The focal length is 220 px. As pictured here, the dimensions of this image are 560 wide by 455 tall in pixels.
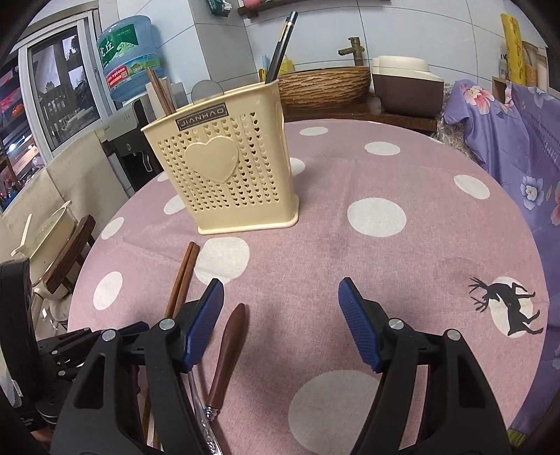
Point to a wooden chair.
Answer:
(67, 259)

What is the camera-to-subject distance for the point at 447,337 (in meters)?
0.06

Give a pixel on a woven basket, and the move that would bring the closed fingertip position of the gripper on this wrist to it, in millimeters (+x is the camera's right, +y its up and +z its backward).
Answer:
(326, 88), offset (141, 470, -436)

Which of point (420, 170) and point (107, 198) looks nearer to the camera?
point (420, 170)

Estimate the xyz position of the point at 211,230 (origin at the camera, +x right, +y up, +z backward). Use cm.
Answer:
(-8.8, -0.6, -26.4)

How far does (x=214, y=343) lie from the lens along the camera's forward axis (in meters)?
0.16

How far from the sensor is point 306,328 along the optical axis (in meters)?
0.15

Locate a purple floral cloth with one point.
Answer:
[518,147]

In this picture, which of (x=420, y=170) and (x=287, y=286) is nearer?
(x=287, y=286)

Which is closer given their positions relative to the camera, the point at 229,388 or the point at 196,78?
the point at 229,388

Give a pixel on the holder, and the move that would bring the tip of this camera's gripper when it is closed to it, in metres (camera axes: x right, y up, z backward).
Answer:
(228, 168), offset (-0.052, 0.092, -0.070)

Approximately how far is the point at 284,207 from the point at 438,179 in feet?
0.79

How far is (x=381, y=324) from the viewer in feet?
0.25

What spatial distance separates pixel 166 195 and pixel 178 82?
0.69m

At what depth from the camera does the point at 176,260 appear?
0.797 feet

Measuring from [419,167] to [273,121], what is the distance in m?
0.26

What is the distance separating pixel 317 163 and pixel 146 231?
12.20 inches

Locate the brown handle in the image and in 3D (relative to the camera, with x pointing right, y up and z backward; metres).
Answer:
(228, 350), at (-0.040, -0.095, -0.142)

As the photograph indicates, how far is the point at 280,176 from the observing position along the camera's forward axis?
20.5 cm

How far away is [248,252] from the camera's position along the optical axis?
0.23m

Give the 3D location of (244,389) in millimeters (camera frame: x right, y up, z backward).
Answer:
(-27, -120, -123)

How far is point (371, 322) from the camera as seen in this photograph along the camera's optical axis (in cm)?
7.7
